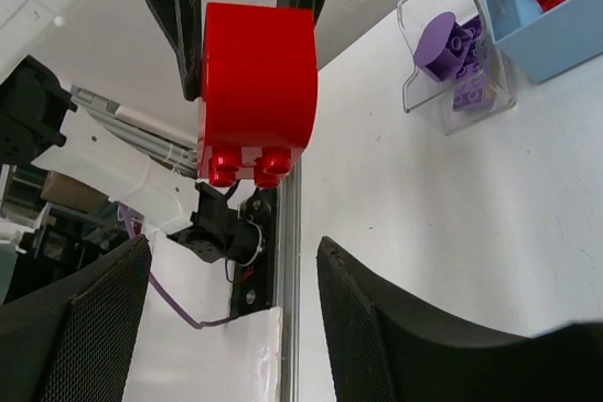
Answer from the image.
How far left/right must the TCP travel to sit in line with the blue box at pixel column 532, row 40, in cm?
Right: 23.0 cm.
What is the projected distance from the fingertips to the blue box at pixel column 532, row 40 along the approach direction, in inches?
9.1 in.
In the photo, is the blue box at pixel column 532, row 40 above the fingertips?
Yes.
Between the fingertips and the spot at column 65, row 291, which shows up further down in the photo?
The spot at column 65, row 291.
